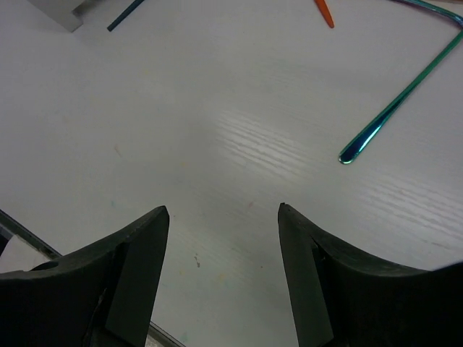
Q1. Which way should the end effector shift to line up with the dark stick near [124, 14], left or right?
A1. Should be left.

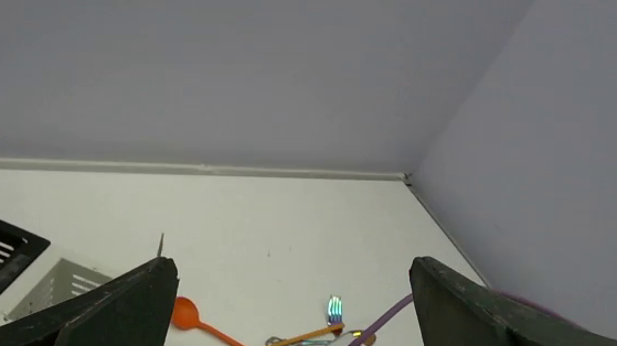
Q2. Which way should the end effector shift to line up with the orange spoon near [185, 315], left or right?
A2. Should be left.

